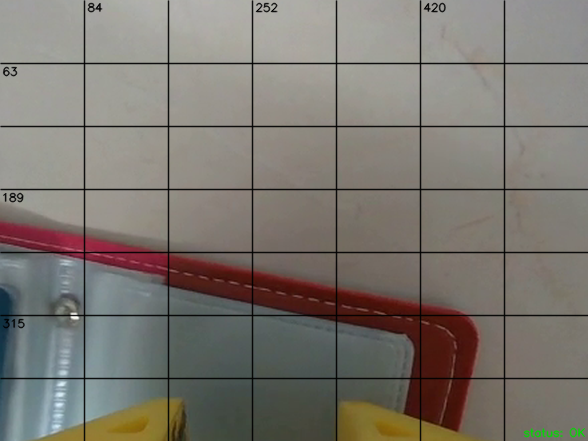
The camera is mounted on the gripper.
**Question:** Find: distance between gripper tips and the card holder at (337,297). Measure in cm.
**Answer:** Approximately 2.7 centimetres

